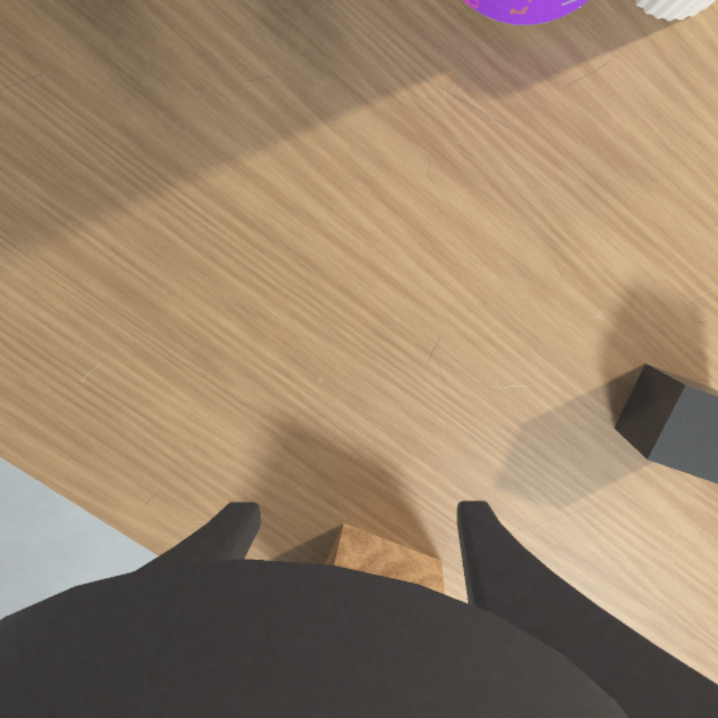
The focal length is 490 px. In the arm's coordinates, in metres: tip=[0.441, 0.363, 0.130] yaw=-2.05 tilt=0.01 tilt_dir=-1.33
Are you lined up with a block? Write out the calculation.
Block: at (685, 424)
Going straight down, the gripper lands at: (381, 389)
Error right in the image: about 0.085 m
Error up in the image: about -0.003 m
Image right, in the arm's axes = (cos(yaw), sin(yaw)) = (cos(-2.05), sin(-2.05)) = (-0.461, -0.887)
Image up, in the arm's axes = (-sin(yaw), cos(yaw)) = (0.887, -0.461)
Move = error right * image right + error up * image up = 0.085 * (-0.461, -0.887) + (-0.003) * (0.887, -0.461) = (-0.042, -0.074) m
Goal = tip + move = (0.441, 0.363) + (-0.042, -0.074) = (0.399, 0.289) m
Length of the move = sqrt((-0.042)^2 + (-0.074)^2) = 0.085 m
Lined up (within 0.02 m)? 0.085 >= 0.02, so no
